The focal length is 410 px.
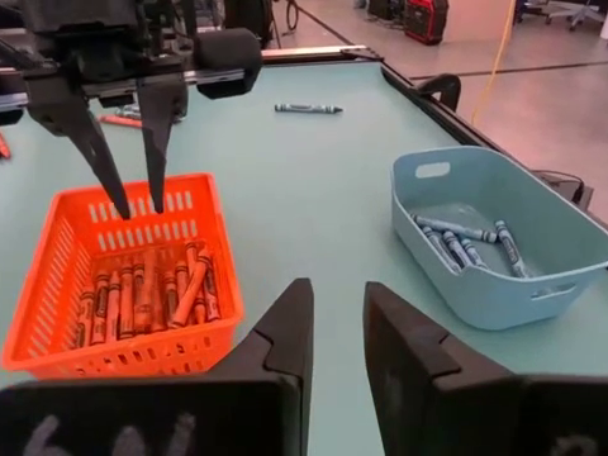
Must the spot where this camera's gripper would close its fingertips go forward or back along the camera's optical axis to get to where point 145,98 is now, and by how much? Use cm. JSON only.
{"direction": "forward", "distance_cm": 12.2}

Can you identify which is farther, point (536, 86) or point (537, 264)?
point (536, 86)

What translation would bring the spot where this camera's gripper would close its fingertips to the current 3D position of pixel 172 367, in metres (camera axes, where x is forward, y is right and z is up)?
(0.117, -0.083, -0.058)

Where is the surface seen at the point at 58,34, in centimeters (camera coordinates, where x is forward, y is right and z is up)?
(21.0, -12.6, 9.9)

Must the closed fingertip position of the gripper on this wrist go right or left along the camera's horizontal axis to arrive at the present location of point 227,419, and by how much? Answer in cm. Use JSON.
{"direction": "left", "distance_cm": 1.7}

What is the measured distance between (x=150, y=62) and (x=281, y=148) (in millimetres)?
240

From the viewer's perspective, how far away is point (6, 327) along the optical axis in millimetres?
268

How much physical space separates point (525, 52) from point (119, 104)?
4.183 metres

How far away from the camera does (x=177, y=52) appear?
9.46 inches

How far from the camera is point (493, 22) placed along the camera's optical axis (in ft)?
12.020

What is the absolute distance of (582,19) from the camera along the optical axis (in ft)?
14.054

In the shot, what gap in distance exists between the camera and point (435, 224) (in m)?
0.347

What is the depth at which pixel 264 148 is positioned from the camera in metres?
0.464

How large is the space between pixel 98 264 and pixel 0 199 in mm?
158

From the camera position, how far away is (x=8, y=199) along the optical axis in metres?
0.379

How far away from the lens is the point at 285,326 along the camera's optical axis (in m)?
0.076

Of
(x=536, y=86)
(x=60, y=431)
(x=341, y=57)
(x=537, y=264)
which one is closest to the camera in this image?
(x=60, y=431)

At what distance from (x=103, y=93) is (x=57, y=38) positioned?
0.107 ft

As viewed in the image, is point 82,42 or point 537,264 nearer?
point 82,42

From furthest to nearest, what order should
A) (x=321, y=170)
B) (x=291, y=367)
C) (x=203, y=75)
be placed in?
(x=321, y=170) → (x=203, y=75) → (x=291, y=367)

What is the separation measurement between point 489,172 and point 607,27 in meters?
4.693

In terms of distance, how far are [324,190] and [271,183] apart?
0.177 ft

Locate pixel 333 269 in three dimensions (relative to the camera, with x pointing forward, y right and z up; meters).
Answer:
(0.317, 0.023, -0.032)

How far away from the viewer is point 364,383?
243mm

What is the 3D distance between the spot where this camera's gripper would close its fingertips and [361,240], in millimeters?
239

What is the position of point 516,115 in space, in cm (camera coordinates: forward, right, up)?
(257.4, 133.5, 70.5)

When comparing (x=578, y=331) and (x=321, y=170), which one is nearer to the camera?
(x=578, y=331)
